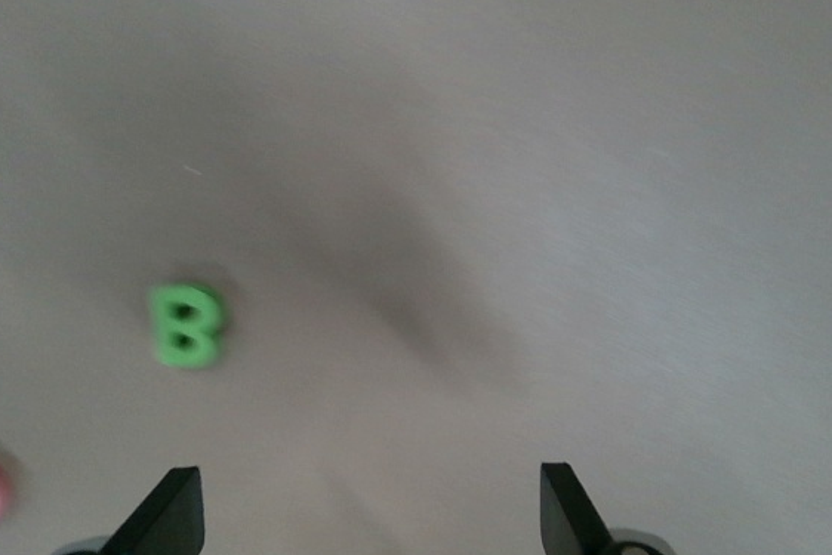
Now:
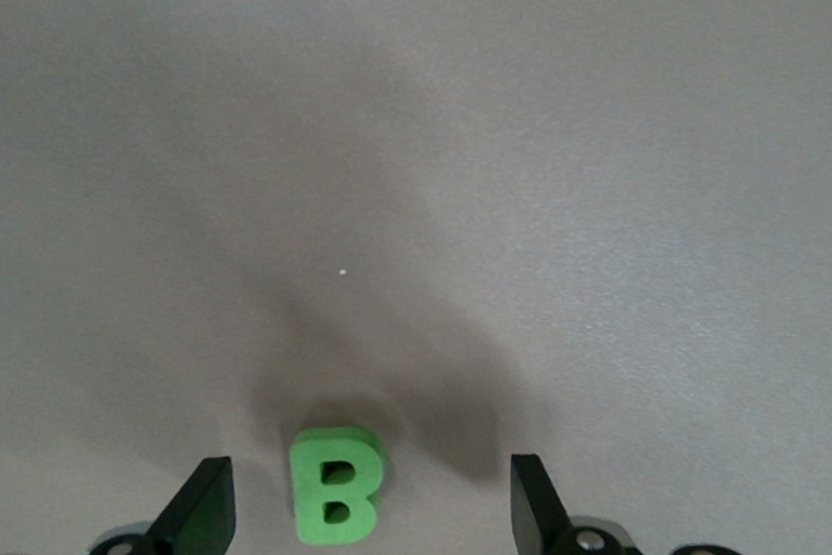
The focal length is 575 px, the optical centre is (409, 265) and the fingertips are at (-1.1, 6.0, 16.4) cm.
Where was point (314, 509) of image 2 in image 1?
[169, 339]
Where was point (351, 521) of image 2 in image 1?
[198, 351]
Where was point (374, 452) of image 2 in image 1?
[213, 301]
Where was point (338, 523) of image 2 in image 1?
[187, 351]
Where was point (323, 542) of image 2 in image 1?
[176, 364]
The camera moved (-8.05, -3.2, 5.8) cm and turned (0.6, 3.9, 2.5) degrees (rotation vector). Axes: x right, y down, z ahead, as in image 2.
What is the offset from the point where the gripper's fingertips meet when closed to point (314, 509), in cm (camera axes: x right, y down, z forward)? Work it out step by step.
Match in image 1: (169, 339)
Lens distortion: small
Without the rotation = (169, 339) rotated by (-0.6, -3.9, -2.5) degrees = (125, 359)
Parallax in x = 125 - 314 = -189 px
Pixels from centre = 125 - 409 = -284 px
Depth = (focal length * move right - pixels from centre * move ahead) / parallax = (575 * (-8.05) - (-284) * 5.8) / (-189) = (-4628.75 - (-1647.2)) / (-189) = -2981.55 / (-189) = 15.8 cm
Right of the camera = (x - centre x) * depth / focal length = (314 - 409) * 15.8 / 575 = -2.6 cm
Down from the camera = (y - centre y) * depth / focal length = (509 - 265) * 15.8 / 575 = 6.7 cm
From the fingertips = (right, down, depth) - fingertips = (-2.6, 6.7, 15.8) - (-1.1, 6.0, 16.4) = (-1.5, 0.7, -0.6) cm
Between the fingers? yes
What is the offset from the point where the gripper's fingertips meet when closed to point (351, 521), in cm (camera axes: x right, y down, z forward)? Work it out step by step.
Match in image 1: (198, 351)
Lens distortion: small
Without the rotation = (198, 351) rotated by (-0.6, -3.9, -2.5) degrees = (156, 370)
Parallax in x = 156 - 351 = -195 px
Pixels from centre = 156 - 409 = -253 px
Depth = (focal length * move right - pixels from centre * move ahead) / parallax = (575 * (-8.05) - (-253) * 5.8) / (-195) = (-4628.75 - (-1467.4)) / (-195) = -3161.35 / (-195) = 16.2 cm
Right of the camera = (x - centre x) * depth / focal length = (351 - 409) * 16.2 / 575 = -1.6 cm
Down from the camera = (y - centre y) * depth / focal length = (521 - 265) * 16.2 / 575 = 7.2 cm
From the fingertips = (right, down, depth) - fingertips = (-1.6, 7.2, 16.2) - (-1.1, 6.0, 16.4) = (-0.5, 1.2, -0.2) cm
Between the fingers? maybe
